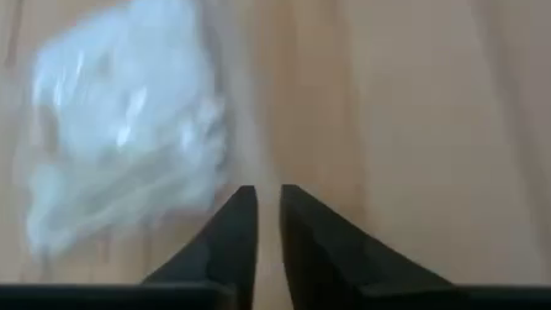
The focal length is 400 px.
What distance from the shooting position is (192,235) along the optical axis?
13.4 cm

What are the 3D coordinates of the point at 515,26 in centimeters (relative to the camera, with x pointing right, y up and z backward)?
(7.4, 4.0, -12.9)

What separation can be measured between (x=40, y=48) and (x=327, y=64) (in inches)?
5.23

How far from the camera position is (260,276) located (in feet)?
0.414

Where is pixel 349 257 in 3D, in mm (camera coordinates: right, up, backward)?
(12, -17, -68)

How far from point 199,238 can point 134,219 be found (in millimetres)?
78

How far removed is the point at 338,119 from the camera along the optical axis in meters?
0.134

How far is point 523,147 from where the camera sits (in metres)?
0.120

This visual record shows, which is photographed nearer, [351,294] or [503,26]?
[351,294]

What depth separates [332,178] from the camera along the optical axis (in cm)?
12.9

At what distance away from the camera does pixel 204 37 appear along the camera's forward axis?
6.05 inches

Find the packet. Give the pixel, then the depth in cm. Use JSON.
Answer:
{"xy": [130, 130], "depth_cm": 15.0}

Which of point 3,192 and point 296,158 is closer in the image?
point 296,158

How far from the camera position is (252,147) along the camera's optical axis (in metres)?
0.138

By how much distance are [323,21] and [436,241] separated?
82mm

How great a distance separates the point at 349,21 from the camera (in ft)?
0.466

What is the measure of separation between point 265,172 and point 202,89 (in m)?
0.041

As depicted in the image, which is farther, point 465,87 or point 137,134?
point 137,134
